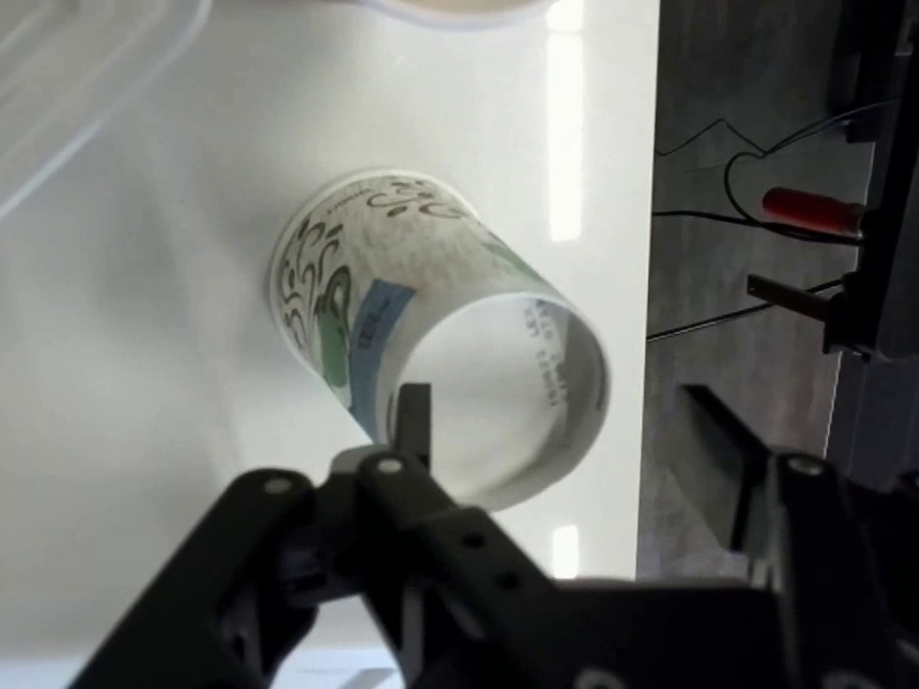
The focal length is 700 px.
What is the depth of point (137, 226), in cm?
23.6
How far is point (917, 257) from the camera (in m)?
0.372
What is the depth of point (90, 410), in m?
0.252
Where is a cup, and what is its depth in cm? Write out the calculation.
Pixel: (411, 302)
Opposite edges: (356, 420), (517, 256)
Span in pixels = √((517 − 356)² + (420 − 256)²) = 230 px
Actual span ≈ 6.1 cm
Distance = focal length × actual span / span in pixels = 700 × 6.1 / 230 = 18.6 cm
